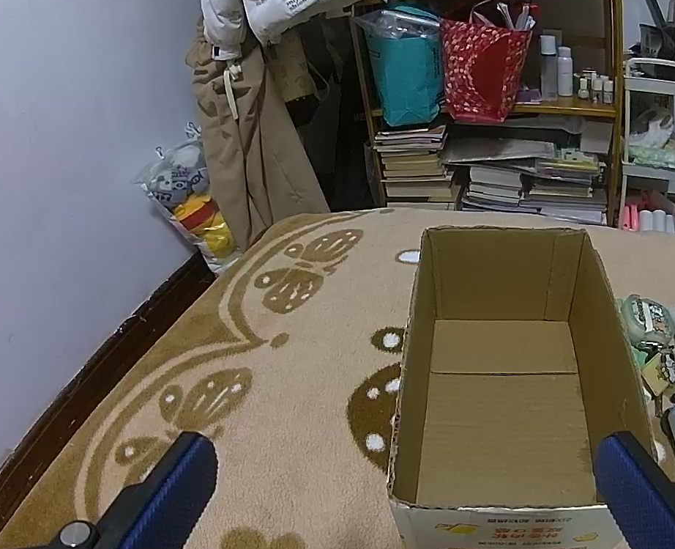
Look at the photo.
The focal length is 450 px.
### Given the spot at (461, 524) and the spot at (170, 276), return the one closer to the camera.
The spot at (461, 524)

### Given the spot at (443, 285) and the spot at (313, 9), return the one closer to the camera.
The spot at (443, 285)

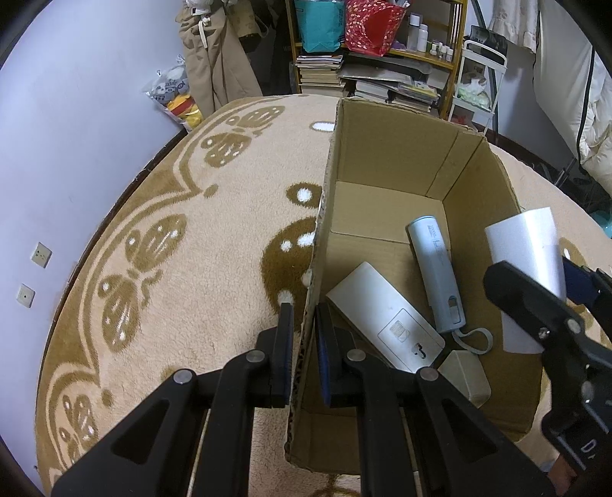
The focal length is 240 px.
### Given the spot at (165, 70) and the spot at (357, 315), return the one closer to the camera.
The spot at (357, 315)

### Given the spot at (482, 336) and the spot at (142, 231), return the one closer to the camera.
The spot at (482, 336)

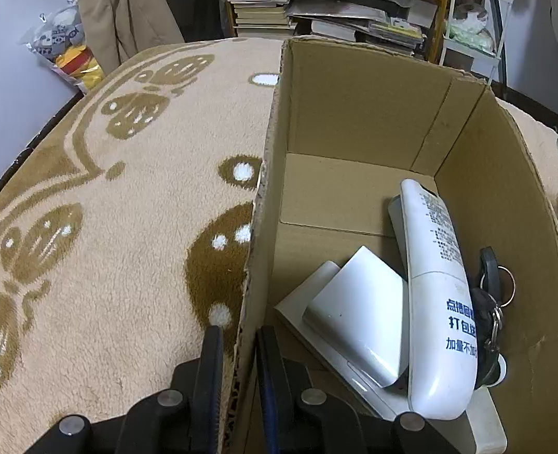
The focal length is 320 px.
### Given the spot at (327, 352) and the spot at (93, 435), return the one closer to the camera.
The spot at (93, 435)

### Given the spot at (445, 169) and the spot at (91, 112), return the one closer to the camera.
The spot at (445, 169)

